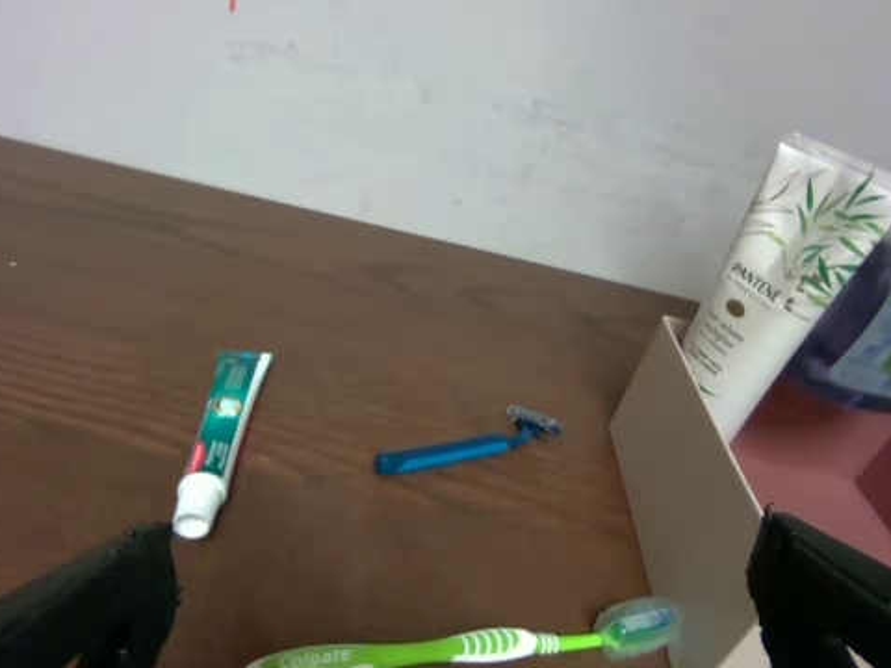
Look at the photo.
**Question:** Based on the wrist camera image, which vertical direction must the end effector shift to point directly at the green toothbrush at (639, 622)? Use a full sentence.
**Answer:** In this camera frame, the fingers aim at the green toothbrush at (639, 622) once they move down.

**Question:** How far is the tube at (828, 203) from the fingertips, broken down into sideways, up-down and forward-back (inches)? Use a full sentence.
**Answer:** In the end effector's own frame, reaching the tube at (828, 203) takes a move of 7.0 in right, 0.2 in up and 8.2 in forward.

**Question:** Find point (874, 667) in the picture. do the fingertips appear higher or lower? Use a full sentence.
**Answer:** The fingertips are higher in the picture.

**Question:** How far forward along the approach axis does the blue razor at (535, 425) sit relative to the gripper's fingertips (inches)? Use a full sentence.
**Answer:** Depth-wise, along the approach, the blue razor at (535, 425) lies in front of the fingers by 10.1 in.

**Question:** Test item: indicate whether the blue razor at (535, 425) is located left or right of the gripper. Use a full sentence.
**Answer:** In this image, the blue razor at (535, 425) sits on the gripper's right.

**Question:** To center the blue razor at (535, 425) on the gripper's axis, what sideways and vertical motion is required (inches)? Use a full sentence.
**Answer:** It's 2.1 in right and 6.0 in down in the gripper's frame.

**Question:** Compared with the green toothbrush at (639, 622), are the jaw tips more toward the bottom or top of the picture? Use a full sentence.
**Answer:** The jaw tips are nearer the top of the picture than the green toothbrush at (639, 622).

